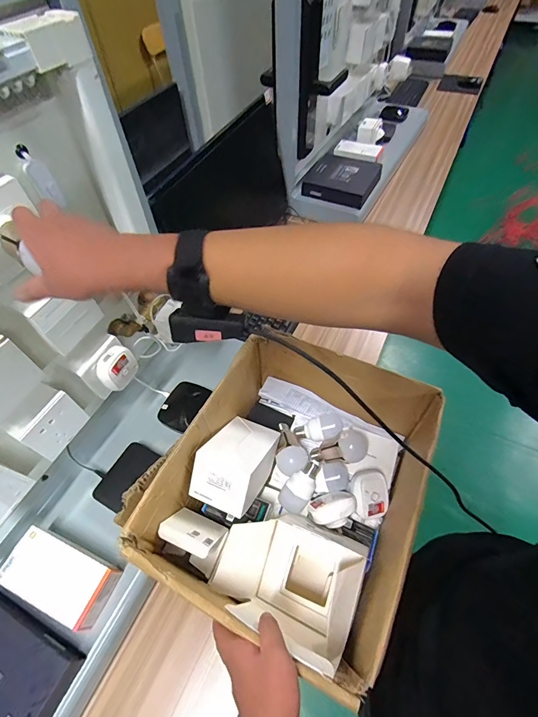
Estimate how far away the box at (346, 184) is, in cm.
114.5
